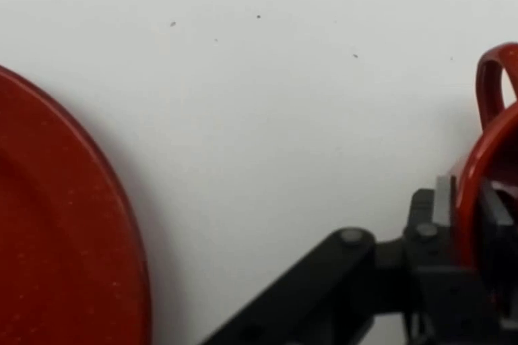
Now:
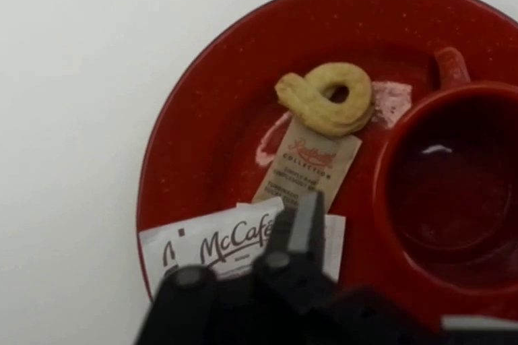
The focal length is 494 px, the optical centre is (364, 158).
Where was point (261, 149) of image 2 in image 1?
out of view
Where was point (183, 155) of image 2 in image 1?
out of view
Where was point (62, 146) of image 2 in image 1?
out of view
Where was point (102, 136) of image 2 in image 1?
out of view
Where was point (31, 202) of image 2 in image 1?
out of view
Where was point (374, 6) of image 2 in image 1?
out of view
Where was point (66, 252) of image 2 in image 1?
out of view
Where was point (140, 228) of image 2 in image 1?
out of view
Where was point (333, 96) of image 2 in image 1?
out of view
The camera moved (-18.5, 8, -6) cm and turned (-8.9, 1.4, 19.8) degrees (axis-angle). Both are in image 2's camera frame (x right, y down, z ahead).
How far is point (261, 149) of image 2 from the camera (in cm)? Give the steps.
Match in image 1: out of view, so can't triangulate
Depth ~ 28.9 cm
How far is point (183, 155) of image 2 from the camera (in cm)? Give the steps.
Match in image 1: out of view, so can't triangulate
Depth ~ 28.2 cm
